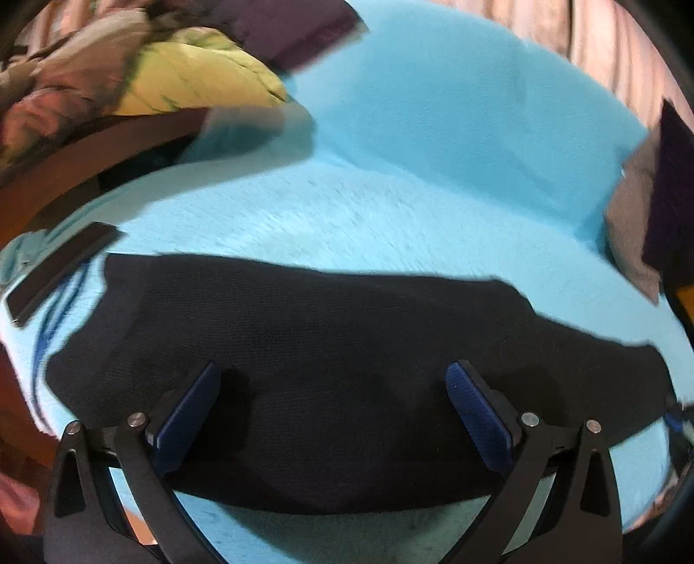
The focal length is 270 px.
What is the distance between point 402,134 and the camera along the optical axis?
1.608 feet

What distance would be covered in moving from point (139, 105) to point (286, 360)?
0.460 metres

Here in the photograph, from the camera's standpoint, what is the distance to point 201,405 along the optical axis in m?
0.083

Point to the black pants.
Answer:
[347, 369]

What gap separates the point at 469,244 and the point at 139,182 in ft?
1.829

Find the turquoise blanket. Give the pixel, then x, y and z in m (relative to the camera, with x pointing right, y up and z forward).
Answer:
[412, 143], at (0.166, 0.299, 0.495)

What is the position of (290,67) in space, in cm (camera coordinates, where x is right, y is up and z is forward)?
(-10.2, 49.6, 45.6)

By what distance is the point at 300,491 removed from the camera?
0.075 m

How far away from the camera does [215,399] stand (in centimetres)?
9.6

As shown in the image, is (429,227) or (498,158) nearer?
(429,227)

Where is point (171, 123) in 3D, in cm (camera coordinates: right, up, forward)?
(-34.3, 33.7, 40.5)

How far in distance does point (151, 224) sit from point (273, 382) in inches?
10.27

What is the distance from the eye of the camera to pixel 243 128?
1.786ft

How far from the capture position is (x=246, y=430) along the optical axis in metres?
0.093

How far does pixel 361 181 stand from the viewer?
0.443 metres

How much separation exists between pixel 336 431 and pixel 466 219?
1.272 feet

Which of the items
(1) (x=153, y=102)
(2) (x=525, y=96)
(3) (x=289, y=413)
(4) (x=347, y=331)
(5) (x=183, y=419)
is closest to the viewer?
(5) (x=183, y=419)

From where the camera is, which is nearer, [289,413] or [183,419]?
[183,419]

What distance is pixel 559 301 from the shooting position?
241 mm
